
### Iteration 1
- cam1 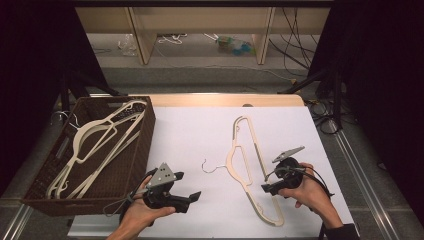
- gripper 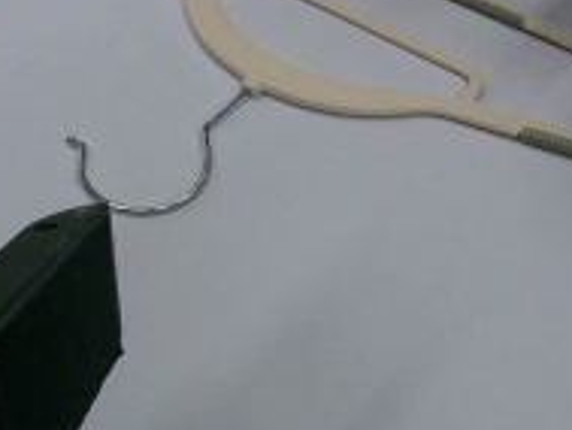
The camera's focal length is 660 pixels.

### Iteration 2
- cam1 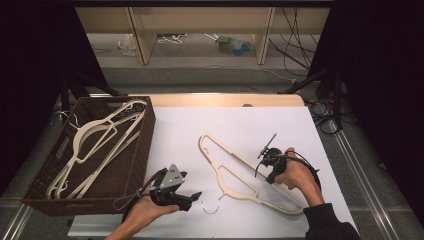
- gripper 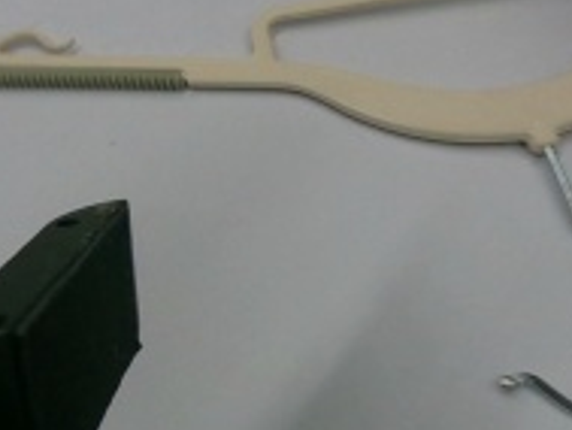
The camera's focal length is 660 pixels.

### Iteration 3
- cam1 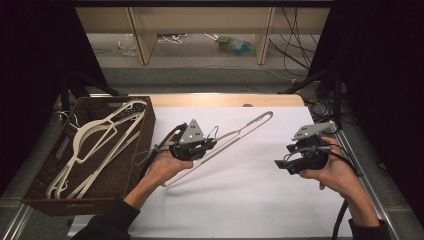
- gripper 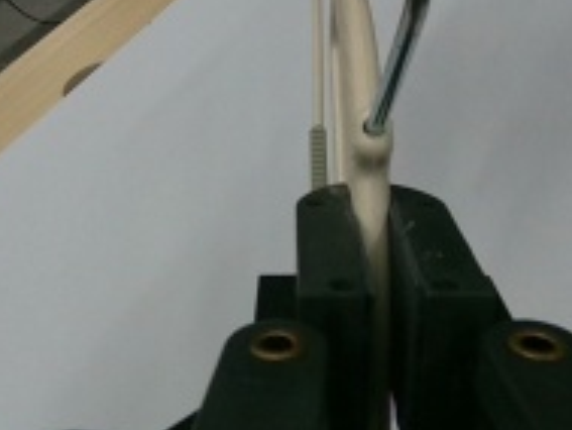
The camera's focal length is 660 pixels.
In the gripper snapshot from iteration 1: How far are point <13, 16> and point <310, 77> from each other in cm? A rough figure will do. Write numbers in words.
thirteen centimetres

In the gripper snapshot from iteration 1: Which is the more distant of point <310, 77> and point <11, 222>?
point <310, 77>

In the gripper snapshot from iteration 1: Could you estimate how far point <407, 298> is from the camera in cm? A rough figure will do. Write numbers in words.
twenty-two centimetres

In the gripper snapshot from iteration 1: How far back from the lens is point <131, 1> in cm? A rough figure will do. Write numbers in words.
thirty centimetres

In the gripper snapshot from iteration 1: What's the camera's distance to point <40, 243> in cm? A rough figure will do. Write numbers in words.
nine centimetres

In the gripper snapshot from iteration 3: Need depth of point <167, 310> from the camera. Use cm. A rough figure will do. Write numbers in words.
thirty centimetres

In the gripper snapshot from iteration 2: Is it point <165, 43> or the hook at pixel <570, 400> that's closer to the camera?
the hook at pixel <570, 400>

